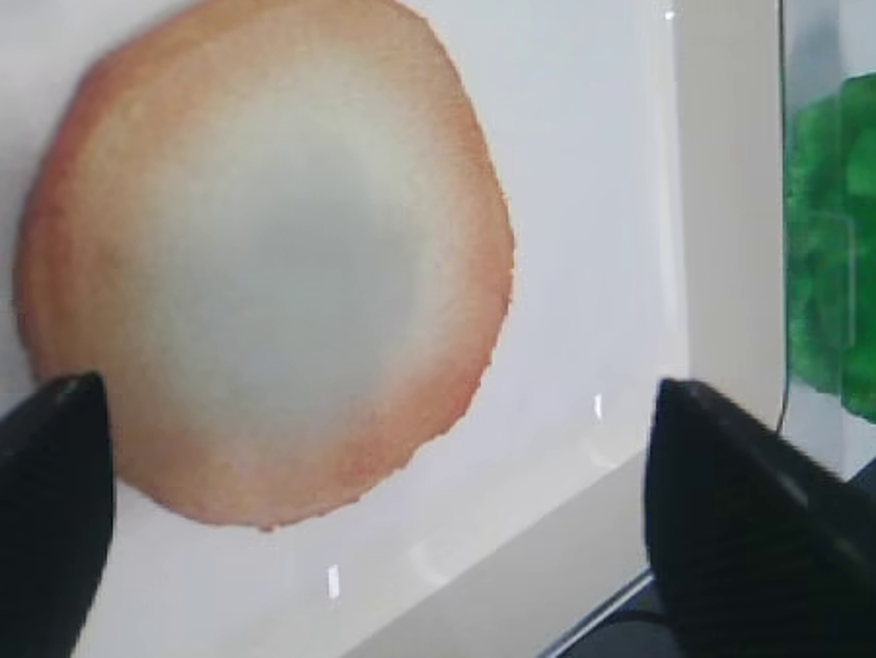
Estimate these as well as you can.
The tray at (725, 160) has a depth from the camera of 24.4 centimetres.
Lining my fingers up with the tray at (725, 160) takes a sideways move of 9.0 centimetres to the right.
